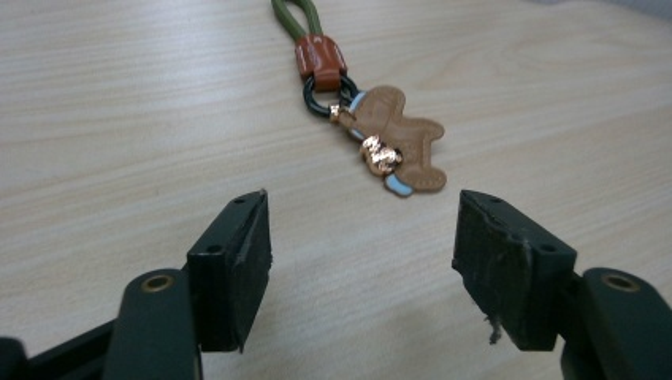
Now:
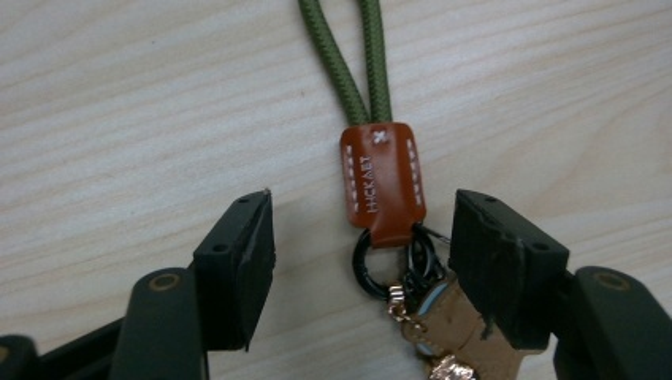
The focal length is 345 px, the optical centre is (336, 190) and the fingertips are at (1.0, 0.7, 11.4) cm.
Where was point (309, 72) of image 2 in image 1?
[277, 32]
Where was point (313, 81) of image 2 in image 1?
[279, 35]
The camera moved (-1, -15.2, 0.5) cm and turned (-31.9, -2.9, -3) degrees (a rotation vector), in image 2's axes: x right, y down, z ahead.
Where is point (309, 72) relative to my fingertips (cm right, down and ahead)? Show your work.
Match in image 1: (277, 32)
Lens distortion: small
Without the rotation = (277, 32) rotated by (31.9, 2.9, 3) degrees = (284, -333)
Disparity in y = -333 - 72 = -405 px
Pixels from centre = -333 - 190 = -523 px
Depth = (focal length * move down - pixels from centre * move ahead) / disparity = (345 * (-15.2) - (-523) * 0.5) / (-405) = (-5244 - (-261.5)) / (-405) = -4982.5 / (-405) = 12.3 cm
Right of the camera = (x - centre x) * depth / focal length = (309 - 336) * 12.3 / 345 = -1.0 cm
Down from the camera = (y - centre y) * depth / focal length = (72 - 190) * 12.3 / 345 = -4.2 cm
Offset = (right, down, depth) - fingertips = (-1.0, -4.2, 12.3) - (1.0, 0.7, 11.4) = (-2.0, -4.9, 0.9) cm
Is that point where the fingertips would close? no
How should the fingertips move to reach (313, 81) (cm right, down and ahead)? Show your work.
Match in image 1: (279, 35)
Lens distortion: small
Without the rotation = (279, 35) rotated by (31.9, 2.9, 3) degrees = (288, -324)
Disparity in y = -324 - 81 = -405 px
Pixels from centre = -324 - 190 = -514 px
Depth = (focal length * move down - pixels from centre * move ahead) / disparity = (345 * (-15.2) - (-514) * 0.5) / (-405) = (-5244 - (-257)) / (-405) = -4987 / (-405) = 12.3 cm
Right of the camera = (x - centre x) * depth / focal length = (313 - 336) * 12.3 / 345 = -0.8 cm
Down from the camera = (y - centre y) * depth / focal length = (81 - 190) * 12.3 / 345 = -3.9 cm
Offset = (right, down, depth) - fingertips = (-0.8, -3.9, 12.3) - (1.0, 0.7, 11.4) = (-1.8, -4.6, 0.9) cm
Is that point where the fingertips would close? no
